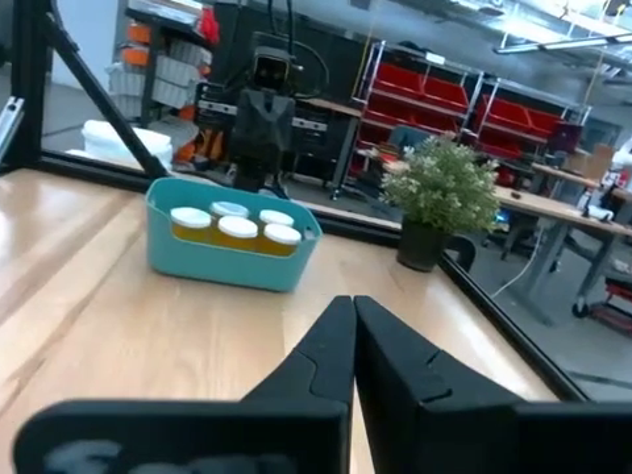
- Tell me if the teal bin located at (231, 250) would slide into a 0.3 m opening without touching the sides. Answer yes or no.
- yes
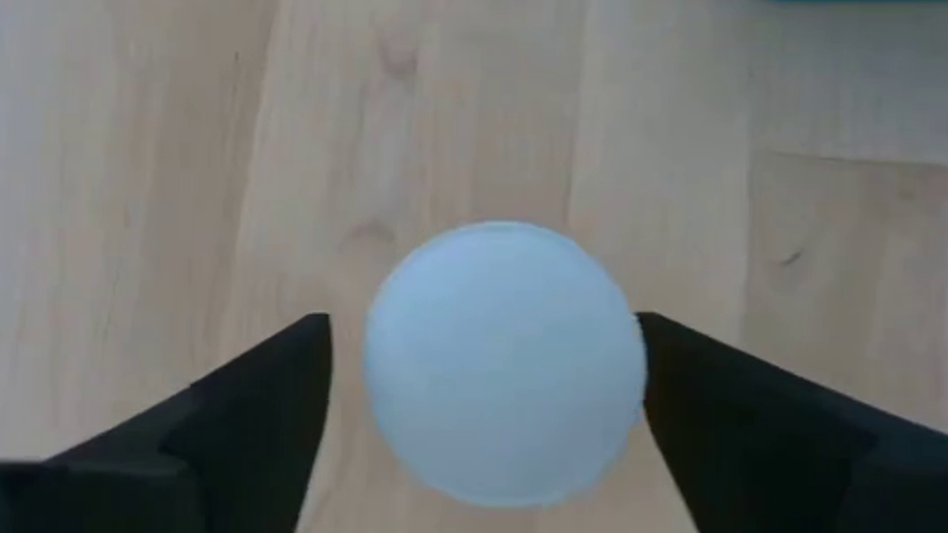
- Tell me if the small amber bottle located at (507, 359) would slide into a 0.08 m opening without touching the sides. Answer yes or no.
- yes
